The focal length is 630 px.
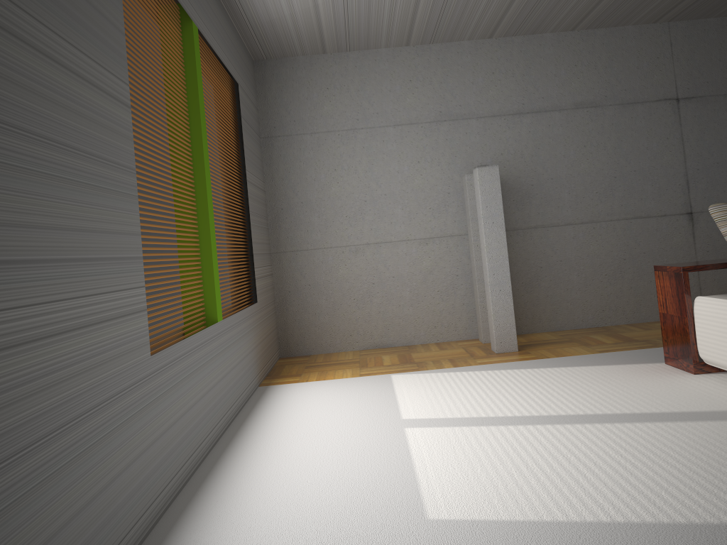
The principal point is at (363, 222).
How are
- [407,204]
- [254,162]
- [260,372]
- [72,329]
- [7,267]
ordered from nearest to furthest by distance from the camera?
1. [7,267]
2. [72,329]
3. [260,372]
4. [254,162]
5. [407,204]

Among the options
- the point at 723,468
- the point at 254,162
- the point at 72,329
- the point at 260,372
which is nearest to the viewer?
the point at 72,329

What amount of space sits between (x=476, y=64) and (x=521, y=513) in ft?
17.0

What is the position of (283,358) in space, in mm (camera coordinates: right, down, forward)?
(-826, 1404, 6490)

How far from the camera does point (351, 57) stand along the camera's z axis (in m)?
6.66

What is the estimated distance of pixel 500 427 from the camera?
340 cm

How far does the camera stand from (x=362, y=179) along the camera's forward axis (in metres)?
6.60

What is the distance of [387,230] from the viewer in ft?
21.6

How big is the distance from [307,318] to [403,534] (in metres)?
4.35

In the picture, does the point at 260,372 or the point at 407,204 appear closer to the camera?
the point at 260,372

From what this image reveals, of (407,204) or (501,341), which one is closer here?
(501,341)

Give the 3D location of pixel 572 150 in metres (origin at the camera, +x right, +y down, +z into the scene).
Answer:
(2.21, -0.76, 6.63)

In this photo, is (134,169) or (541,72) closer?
(134,169)

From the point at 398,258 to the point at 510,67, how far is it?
92.5 inches

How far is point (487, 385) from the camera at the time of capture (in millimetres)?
4404

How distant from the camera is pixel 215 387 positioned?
371 cm

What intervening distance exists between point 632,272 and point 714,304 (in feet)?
9.02

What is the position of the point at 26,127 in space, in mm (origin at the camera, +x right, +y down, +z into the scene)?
(-975, -275, 1817)

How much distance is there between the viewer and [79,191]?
2124 mm

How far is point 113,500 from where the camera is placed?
7.10 ft

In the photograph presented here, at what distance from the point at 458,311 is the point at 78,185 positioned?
4950mm

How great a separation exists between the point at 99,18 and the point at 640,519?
272cm

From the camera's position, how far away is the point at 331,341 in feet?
21.4
